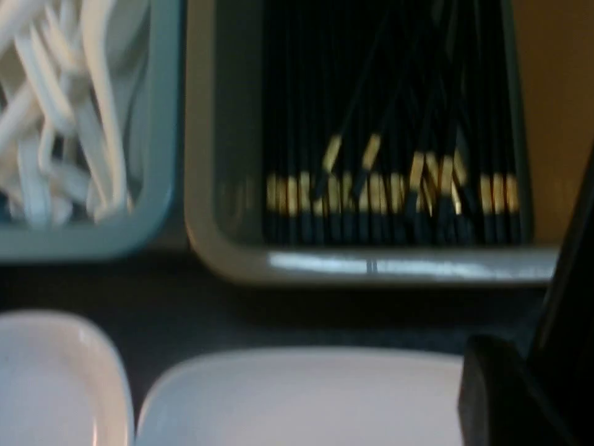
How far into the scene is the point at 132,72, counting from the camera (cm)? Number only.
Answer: 29.4
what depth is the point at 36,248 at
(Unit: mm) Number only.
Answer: 243
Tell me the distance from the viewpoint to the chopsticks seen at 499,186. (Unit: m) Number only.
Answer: 0.329
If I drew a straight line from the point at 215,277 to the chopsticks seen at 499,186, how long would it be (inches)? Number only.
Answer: 7.0
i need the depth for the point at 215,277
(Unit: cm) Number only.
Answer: 34.0
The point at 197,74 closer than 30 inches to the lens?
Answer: yes
